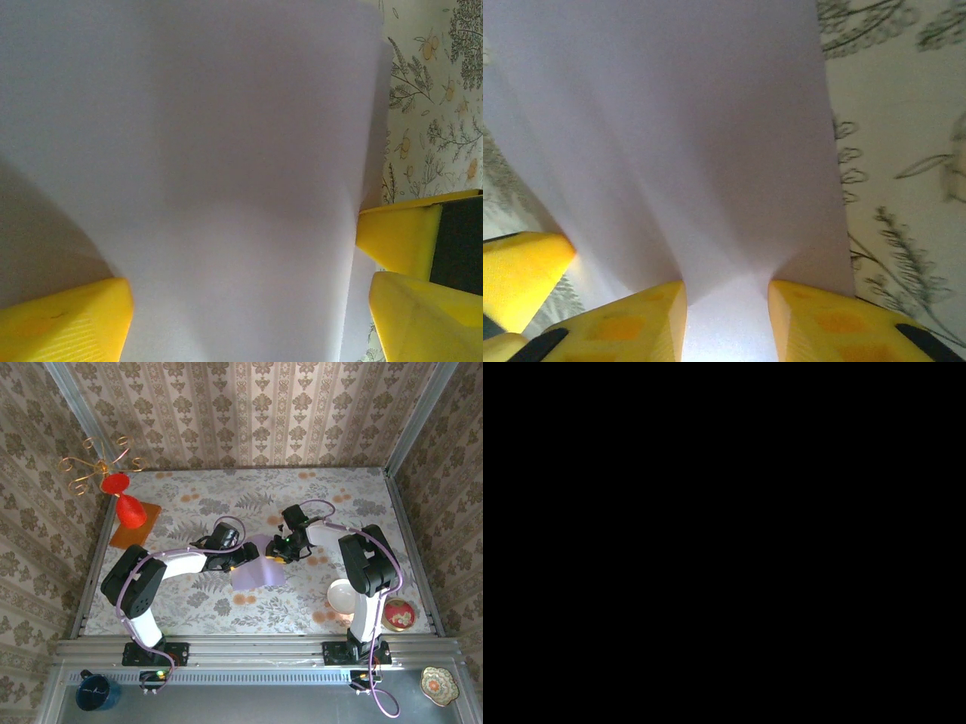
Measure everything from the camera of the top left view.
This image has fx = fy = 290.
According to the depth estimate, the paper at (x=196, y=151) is 10.3 centimeters from the camera.
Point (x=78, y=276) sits 8.6 centimeters from the camera.
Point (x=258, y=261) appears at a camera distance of 12.9 centimeters.
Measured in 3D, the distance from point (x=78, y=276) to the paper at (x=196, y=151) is 5.3 centimeters.
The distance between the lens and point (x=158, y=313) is 10.4 centimeters.
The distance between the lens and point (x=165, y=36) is 9.0 centimeters.
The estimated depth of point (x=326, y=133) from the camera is 14.0 centimeters.
